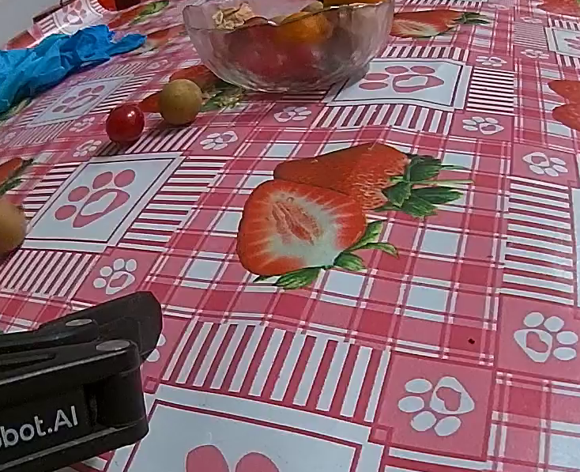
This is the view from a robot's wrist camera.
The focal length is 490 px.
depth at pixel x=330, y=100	0.26 m
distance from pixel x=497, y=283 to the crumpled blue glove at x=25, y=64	0.46 m
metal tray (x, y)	Not in this picture
